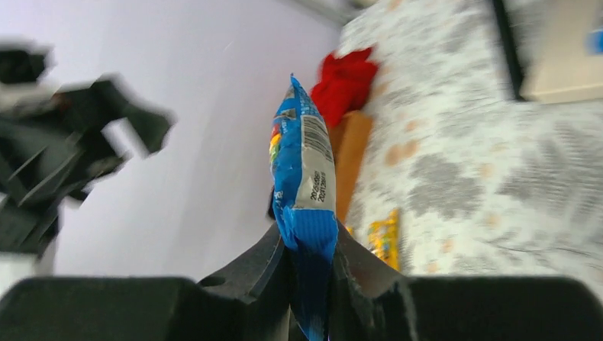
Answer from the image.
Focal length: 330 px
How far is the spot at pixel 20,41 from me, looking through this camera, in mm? Roughly 703 mm.
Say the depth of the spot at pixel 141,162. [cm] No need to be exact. Roughly 79 cm from the viewpoint.
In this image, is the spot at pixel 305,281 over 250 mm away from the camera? no
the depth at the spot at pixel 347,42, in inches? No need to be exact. 33 in from the camera.
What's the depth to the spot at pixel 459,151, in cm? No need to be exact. Approximately 40 cm.
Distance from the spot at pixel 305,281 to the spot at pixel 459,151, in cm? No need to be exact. Roughly 35 cm in a straight line.
